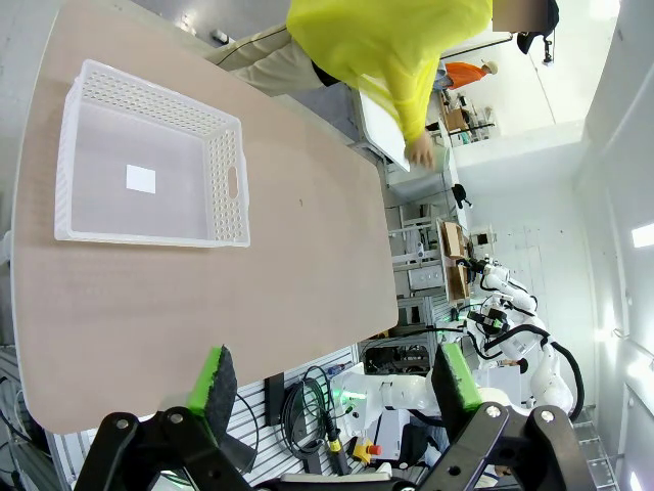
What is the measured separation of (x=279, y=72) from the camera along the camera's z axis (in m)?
1.25

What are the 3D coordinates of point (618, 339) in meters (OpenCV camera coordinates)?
(3.260, 0.986, 3.132)

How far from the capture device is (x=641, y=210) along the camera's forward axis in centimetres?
233.8

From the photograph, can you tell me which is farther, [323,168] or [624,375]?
[624,375]

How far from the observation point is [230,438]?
2.285 feet

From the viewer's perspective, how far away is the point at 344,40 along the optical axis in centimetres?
103.8

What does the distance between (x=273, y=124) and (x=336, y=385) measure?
0.79 m

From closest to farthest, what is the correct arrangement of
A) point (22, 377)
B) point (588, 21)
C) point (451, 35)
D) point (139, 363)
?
point (22, 377) → point (139, 363) → point (451, 35) → point (588, 21)

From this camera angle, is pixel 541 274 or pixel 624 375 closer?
pixel 624 375

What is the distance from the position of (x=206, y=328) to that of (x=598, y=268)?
4924 mm

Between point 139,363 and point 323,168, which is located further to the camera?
point 323,168

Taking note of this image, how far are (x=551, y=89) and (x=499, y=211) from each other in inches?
74.71

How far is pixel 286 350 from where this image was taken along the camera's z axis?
70.7 centimetres

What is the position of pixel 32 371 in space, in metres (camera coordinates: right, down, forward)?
(-0.321, 0.132, 0.295)

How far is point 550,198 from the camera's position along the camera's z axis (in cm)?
452.4

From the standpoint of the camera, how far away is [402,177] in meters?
4.75

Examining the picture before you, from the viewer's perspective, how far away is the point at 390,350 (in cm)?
317.8

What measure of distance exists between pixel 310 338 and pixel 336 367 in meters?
0.40

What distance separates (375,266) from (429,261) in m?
2.39

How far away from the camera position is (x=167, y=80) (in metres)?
0.53

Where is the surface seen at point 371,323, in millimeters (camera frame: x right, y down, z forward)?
(132, 215, 1075)

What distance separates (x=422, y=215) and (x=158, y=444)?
5.28 metres

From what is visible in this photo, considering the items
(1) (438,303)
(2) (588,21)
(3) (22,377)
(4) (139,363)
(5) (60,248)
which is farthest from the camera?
(2) (588,21)
